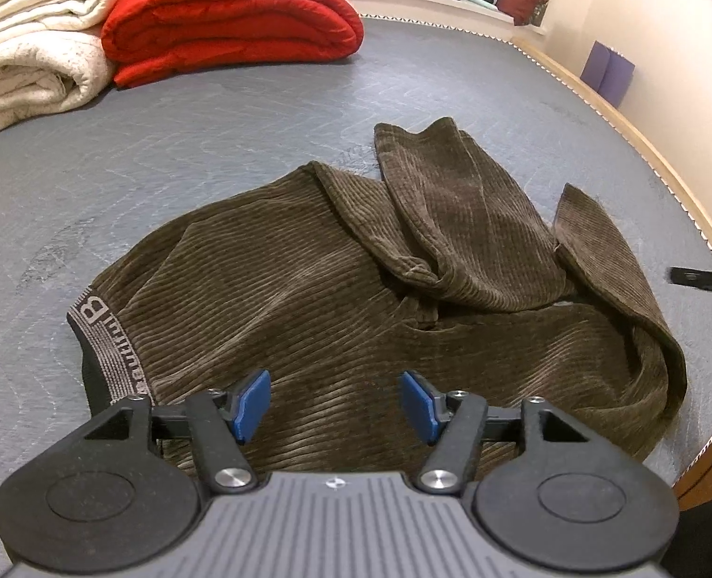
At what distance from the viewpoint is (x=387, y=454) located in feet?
0.788

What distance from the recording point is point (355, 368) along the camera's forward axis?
26.5cm

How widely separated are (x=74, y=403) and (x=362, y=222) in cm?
33.1

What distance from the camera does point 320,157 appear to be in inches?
17.99

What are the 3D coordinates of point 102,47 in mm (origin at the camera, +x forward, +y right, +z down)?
(454, -531, -522)

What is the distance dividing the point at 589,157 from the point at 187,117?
32.51 inches

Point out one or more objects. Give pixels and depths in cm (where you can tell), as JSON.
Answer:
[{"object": "cream blanket", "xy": [29, 62]}, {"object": "grey quilted mattress", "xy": [208, 133], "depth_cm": 46.7}, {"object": "grey lettered waistband", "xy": [109, 349], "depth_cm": 24.1}, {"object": "folded red blanket", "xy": [226, 29], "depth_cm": 53.7}]

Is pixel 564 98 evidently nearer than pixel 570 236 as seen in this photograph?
No

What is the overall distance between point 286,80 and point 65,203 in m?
0.473

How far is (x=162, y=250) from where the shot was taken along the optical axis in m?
0.313

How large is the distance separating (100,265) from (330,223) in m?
0.267

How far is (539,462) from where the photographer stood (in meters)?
0.061

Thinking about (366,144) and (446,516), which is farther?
(366,144)

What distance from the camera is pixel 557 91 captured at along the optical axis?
85.8cm

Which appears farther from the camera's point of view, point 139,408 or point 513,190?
point 513,190

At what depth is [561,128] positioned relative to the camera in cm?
67.8

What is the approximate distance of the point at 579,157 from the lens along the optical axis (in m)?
0.608

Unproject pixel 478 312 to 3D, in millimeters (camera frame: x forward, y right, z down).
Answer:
(314, 116, 22)
